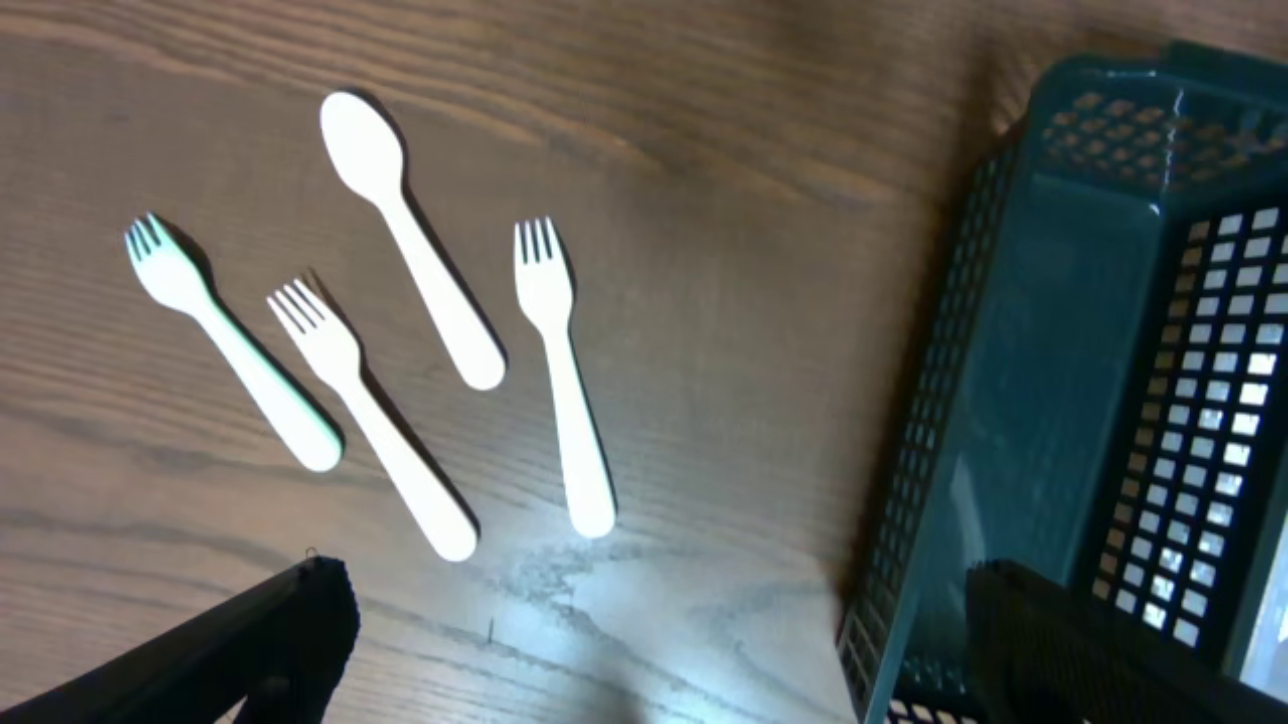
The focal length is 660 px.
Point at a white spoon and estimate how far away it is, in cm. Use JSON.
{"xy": [359, 137], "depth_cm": 31.9}
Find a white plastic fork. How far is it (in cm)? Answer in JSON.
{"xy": [318, 332], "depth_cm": 32.8}
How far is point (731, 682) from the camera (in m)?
0.331
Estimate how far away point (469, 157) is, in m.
0.327
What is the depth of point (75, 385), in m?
0.333
